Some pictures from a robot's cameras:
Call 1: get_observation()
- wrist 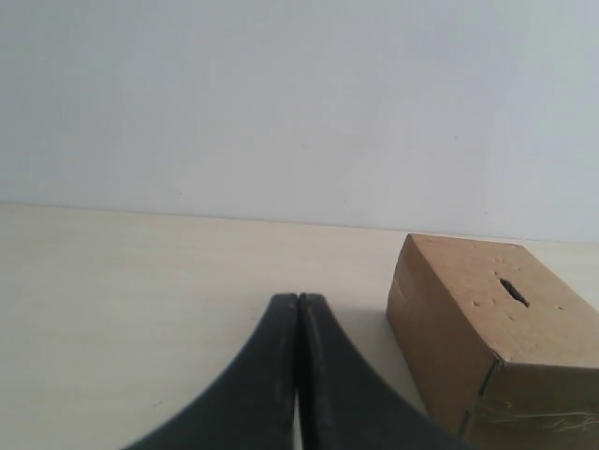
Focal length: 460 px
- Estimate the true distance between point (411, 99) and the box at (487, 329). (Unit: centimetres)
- 40.3 centimetres
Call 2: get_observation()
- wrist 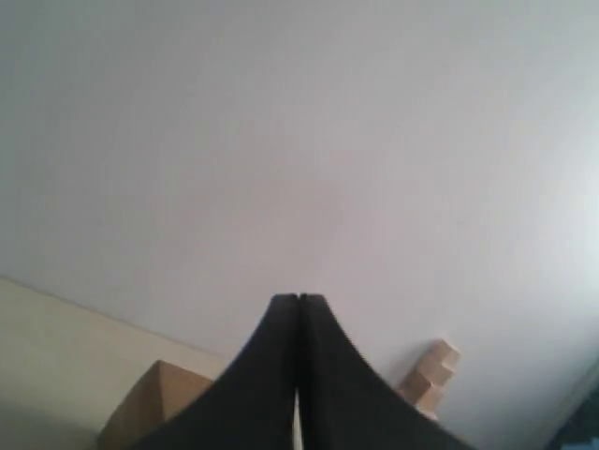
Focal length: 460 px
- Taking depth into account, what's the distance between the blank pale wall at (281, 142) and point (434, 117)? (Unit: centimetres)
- About 25.9 centimetres.
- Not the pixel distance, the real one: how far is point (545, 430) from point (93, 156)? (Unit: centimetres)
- Close to 141.1 centimetres.
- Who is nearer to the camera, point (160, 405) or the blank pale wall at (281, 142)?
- It's point (160, 405).
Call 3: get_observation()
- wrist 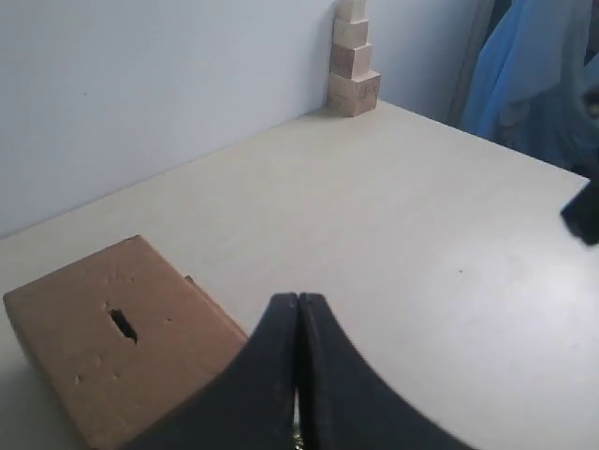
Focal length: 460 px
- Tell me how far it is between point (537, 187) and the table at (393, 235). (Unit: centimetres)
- The distance is about 30.2 centimetres.
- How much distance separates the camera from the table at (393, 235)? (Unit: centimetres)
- 67.2 centimetres or so.
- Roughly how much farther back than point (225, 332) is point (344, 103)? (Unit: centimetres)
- 57.9 centimetres farther.
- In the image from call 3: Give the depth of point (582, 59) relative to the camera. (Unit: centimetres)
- Roughly 155.2 centimetres from the viewpoint.
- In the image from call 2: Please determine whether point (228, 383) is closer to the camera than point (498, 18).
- yes
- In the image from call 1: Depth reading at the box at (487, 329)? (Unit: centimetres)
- About 34.3 centimetres.
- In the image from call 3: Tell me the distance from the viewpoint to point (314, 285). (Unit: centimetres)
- That's 58.6 centimetres.
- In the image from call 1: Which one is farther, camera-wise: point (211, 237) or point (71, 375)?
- It's point (211, 237).
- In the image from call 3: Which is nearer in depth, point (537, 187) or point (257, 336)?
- Point (257, 336) is closest.
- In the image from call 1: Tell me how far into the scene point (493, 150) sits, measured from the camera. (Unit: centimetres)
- Maybe 72.2 centimetres.
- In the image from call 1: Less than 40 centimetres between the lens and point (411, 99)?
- no
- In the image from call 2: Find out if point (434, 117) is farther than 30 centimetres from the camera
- yes
